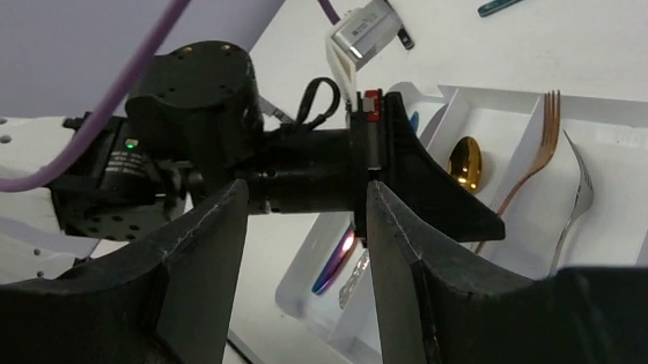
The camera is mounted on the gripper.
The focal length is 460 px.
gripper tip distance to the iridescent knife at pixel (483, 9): 44.2 centimeters
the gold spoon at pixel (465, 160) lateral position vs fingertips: 13.1 centimeters right
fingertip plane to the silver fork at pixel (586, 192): 10.6 centimeters
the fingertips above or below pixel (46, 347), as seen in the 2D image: above
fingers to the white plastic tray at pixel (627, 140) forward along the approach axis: 13.9 centimeters
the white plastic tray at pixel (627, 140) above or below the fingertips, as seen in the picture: above
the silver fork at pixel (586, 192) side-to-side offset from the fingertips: 20.4 centimeters right
